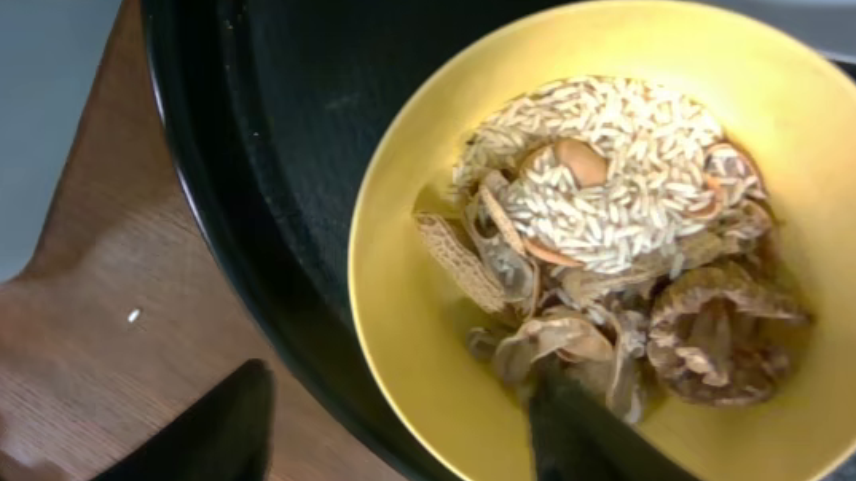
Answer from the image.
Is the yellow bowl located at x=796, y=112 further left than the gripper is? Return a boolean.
False

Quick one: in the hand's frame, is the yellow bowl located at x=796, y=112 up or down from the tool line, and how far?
Up by 4.2 cm.

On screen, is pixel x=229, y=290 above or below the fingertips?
Above.

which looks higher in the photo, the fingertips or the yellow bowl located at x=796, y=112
The yellow bowl located at x=796, y=112.

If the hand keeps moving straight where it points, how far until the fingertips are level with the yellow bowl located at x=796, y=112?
3.8 cm.

